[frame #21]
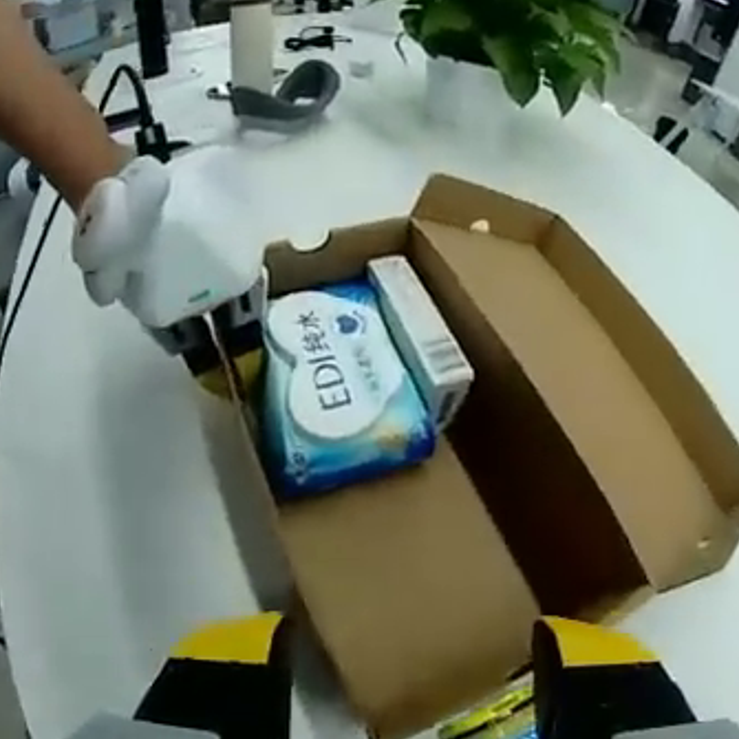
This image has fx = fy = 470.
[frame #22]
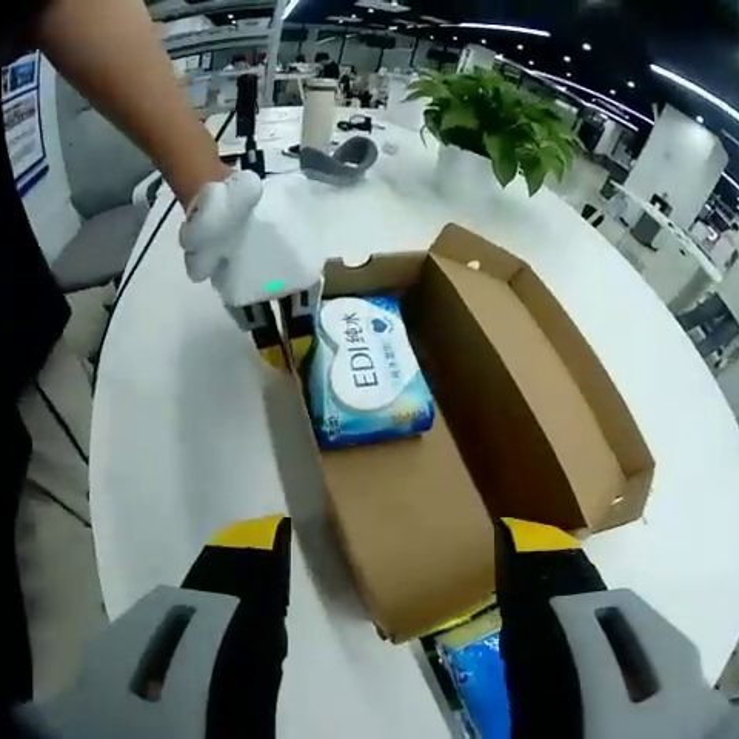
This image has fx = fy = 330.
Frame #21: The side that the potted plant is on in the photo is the right.
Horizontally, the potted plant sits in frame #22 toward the right.
